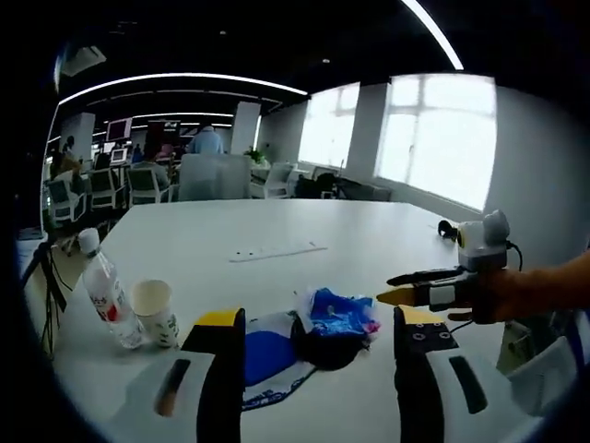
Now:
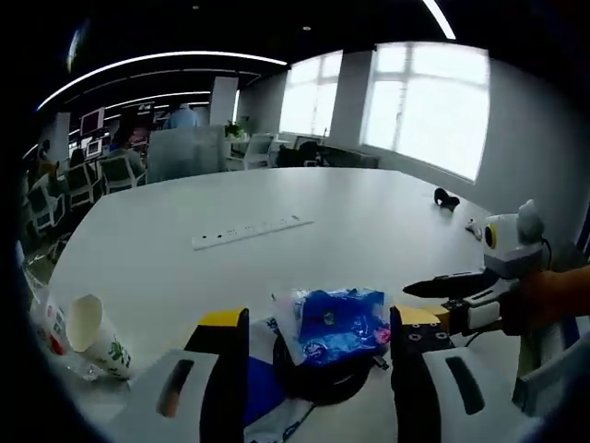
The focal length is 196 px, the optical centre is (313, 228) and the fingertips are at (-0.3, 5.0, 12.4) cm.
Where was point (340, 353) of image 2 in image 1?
[336, 332]
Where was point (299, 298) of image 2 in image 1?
[312, 291]
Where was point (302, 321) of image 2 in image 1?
[313, 306]
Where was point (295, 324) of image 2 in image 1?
[308, 307]
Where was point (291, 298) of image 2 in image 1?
[307, 292]
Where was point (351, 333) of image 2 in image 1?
[345, 322]
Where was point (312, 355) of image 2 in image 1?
[317, 329]
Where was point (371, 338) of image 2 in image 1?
[360, 327]
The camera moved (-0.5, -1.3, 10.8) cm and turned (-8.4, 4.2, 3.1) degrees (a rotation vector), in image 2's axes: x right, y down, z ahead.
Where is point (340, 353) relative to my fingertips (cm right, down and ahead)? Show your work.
Same point in image 1: (336, 332)
Lens distortion: too large to triangulate
Estimated depth ≈ 15.5 cm
Right of the camera ≈ 2.5 cm
Down from the camera ≈ 11.8 cm
Offset = (right, down, depth) - fingertips = (2.5, 11.8, 15.5) - (-0.3, 5.0, 12.4) = (2.8, 6.8, 3.1) cm
Is that point where the fingertips would close? no
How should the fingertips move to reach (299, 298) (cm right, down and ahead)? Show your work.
Same point in image 1: (312, 291)
Lens distortion: small
Without the rotation = (312, 291) rotated by (8.4, -4.2, -3.1) degrees = (300, 261)
Disparity in y = 261 - 298 = -37 px
Pixels from centre = 261 - 228 = 33 px
Depth = (focal length × move down - pixels from centre × move ahead) / disparity = (196 × (-1.3) - 33 × 10.8) / (-37) = (-254.8 - 356.4) / (-37) = -611.2 / (-37) = 16.5 cm
Right of the camera ≈ -1.3 cm
Down from the camera ≈ 6.2 cm
Offset = (right, down, depth) - fingertips = (-1.3, 6.2, 16.5) - (-0.3, 5.0, 12.4) = (-1.0, 1.2, 4.1) cm
Is that point where the fingertips would close? no
